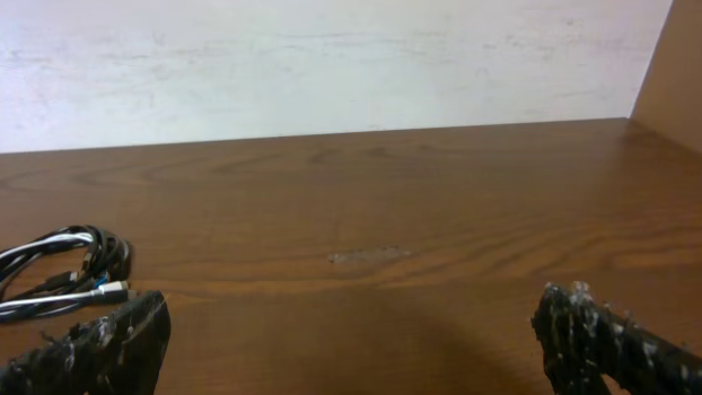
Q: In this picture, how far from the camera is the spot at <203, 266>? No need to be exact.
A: 35 centimetres
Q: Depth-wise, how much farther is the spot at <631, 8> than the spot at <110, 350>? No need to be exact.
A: 48 centimetres
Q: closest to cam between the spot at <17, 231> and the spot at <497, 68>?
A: the spot at <17, 231>
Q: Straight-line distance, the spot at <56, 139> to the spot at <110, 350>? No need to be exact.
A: 67 centimetres
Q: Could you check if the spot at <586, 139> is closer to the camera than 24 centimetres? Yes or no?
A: no
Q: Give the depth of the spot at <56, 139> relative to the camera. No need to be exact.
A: 58 centimetres
